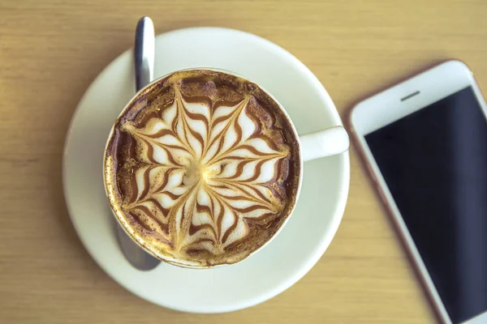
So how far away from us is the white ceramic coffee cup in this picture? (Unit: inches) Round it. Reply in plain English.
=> The camera sees the white ceramic coffee cup at a depth of 14 inches.
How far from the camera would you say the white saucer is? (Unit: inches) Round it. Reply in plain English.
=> The white saucer appears at a camera distance of 15 inches.
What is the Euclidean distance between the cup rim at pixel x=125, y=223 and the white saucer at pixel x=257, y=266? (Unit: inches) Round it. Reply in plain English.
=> Straight-line distance, the cup rim at pixel x=125, y=223 to the white saucer at pixel x=257, y=266: 3 inches.
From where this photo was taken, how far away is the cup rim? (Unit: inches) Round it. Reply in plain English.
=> From the lens, the cup rim is about 14 inches away.
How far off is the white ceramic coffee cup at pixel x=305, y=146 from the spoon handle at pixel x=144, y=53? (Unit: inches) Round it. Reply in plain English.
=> The straight-line distance between the spoon handle at pixel x=144, y=53 and the white ceramic coffee cup at pixel x=305, y=146 is 4 inches.
